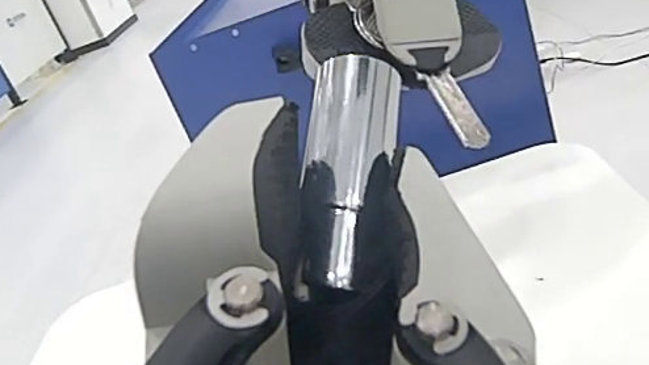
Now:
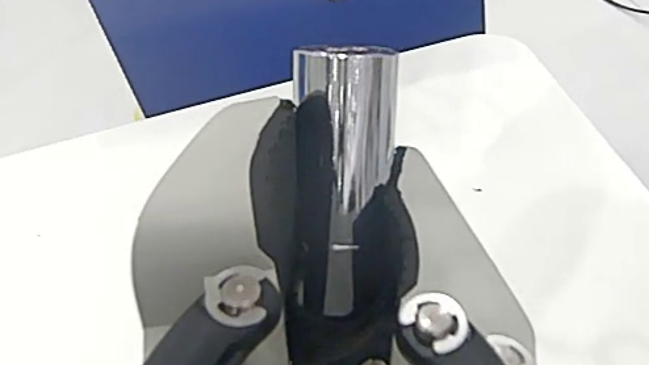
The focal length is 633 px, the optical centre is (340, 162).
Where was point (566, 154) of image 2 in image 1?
[631, 239]
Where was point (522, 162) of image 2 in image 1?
[586, 250]
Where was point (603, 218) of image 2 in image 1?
out of view
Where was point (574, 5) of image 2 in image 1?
out of view
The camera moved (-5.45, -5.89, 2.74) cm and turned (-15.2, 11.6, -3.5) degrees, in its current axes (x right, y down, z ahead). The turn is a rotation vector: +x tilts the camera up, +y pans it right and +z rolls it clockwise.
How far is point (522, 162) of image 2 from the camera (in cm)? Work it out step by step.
Same point in image 1: (586, 250)
Lens distortion: small
Without the rotation = (586, 250) rotated by (15.2, -11.6, 3.5) degrees = (446, 91)
Parallax in x = 446 - 522 = -76 px
Pixels from centre = 446 - 340 = 106 px
Depth = (focal length * move right - pixels from centre * move ahead) / parallax = (633 * (-5.45) - 106 * 2.74) / (-76) = (-3449.85 - 290.44) / (-76) = -3740.29 / (-76) = 49.2 cm
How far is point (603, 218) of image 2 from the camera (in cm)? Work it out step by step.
Same point in image 1: out of view, so can't triangulate
Estimated depth: about 44.5 cm
